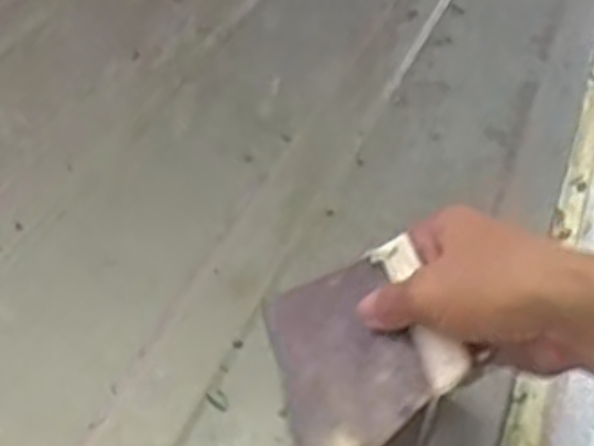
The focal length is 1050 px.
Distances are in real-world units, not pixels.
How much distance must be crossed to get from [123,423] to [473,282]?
19.1 cm

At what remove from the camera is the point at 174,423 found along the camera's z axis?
52.9 centimetres

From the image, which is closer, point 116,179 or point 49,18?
point 116,179

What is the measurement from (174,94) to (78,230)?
0.17 meters

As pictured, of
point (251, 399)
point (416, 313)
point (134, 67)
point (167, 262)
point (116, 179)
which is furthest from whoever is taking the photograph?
point (134, 67)

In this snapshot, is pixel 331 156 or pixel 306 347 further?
pixel 331 156

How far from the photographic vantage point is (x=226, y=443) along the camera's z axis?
525 mm

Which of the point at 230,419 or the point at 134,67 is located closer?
the point at 230,419

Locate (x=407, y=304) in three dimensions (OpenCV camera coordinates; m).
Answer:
(0.052, 0.038, 0.494)

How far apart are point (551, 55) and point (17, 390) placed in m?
0.56

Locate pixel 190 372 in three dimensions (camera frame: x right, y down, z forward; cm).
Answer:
(-5.7, 8.0, 55.5)

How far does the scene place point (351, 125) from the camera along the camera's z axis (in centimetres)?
76.4

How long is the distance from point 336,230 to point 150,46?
28.1 cm

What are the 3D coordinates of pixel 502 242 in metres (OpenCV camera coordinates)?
(0.095, 0.009, 0.483)

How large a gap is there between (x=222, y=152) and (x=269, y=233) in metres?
0.10

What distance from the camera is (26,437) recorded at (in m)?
0.52

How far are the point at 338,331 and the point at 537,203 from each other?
0.24 m

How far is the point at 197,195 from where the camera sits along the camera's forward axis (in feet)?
2.23

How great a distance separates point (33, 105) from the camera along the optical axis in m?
0.78

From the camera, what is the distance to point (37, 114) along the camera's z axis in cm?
76.5

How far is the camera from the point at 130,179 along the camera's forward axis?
69.1cm

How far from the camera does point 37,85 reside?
802 mm

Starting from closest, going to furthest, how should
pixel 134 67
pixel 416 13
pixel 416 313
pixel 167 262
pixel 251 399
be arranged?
pixel 416 313, pixel 251 399, pixel 167 262, pixel 134 67, pixel 416 13
